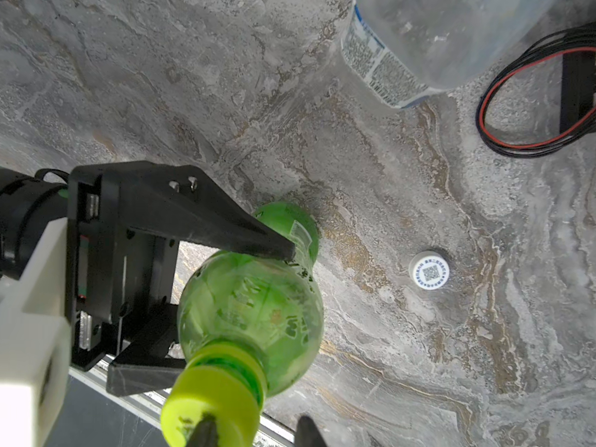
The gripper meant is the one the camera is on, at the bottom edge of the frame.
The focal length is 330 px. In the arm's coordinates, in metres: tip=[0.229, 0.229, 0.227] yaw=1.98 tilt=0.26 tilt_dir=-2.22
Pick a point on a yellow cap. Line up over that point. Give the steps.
Yellow cap: pixel (209, 392)
Where the gripper would land: (261, 430)
Offset right in the image ≈ -0.015 m
Offset up in the image ≈ 0.012 m
Image right, in the arm's axes = (cos(yaw), sin(yaw)) = (cos(1.98), sin(1.98)) = (-0.398, 0.917)
Image up, in the arm's axes = (-sin(yaw), cos(yaw)) = (-0.917, -0.398)
Move = offset right × image right + offset up × image up = -0.015 × (-0.398, 0.917) + 0.012 × (-0.917, -0.398) = (-0.005, -0.019) m
New position = tip + move = (0.229, 0.229) + (-0.005, -0.019) = (0.224, 0.210) m
Distance to move = √((-0.005)² + (-0.019)²) = 0.01965 m
Lined up before the move (within 0.02 m)? 0.01965 < 0.02, so yes
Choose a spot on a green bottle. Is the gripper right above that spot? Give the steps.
Green bottle: pixel (251, 309)
Where the gripper would land: (261, 430)
Offset right in the image ≈ -0.009 m
Offset up in the image ≈ 0.020 m
Image right, in the arm's axes = (cos(yaw), sin(yaw)) = (cos(1.98), sin(1.98)) = (-0.398, 0.917)
Image up, in the arm's axes = (-sin(yaw), cos(yaw)) = (-0.917, -0.398)
Move = offset right × image right + offset up × image up = -0.009 × (-0.398, 0.917) + 0.020 × (-0.917, -0.398) = (-0.015, -0.016) m
New position = tip + move = (0.229, 0.229) + (-0.015, -0.016) = (0.214, 0.213) m
Distance to move = √((-0.015)² + (-0.016)²) = 0.022 m
Lined up (within 0.02 m)? 0.022 ≥ 0.02, so no
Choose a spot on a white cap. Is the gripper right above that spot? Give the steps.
White cap: pixel (429, 270)
Where the gripper would land: (261, 430)
Offset right in the image ≈ 0.121 m
Offset up in the image ≈ -0.009 m (measured in the arm's xy plane; from this camera angle, the point appears above the landing spot)
Image right, in the arm's axes = (cos(yaw), sin(yaw)) = (cos(1.98), sin(1.98)) = (-0.398, 0.917)
Image up, in the arm's axes = (-sin(yaw), cos(yaw)) = (-0.917, -0.398)
Move = offset right × image right + offset up × image up = 0.121 × (-0.398, 0.917) + (-0.009) × (-0.917, -0.398) = (-0.040, 0.115) m
New position = tip + move = (0.229, 0.229) + (-0.040, 0.115) = (0.189, 0.344) m
Distance to move = √((-0.040)² + 0.115²) = 0.122 m
Lined up (within 0.02 m)? 0.122 ≥ 0.02, so no
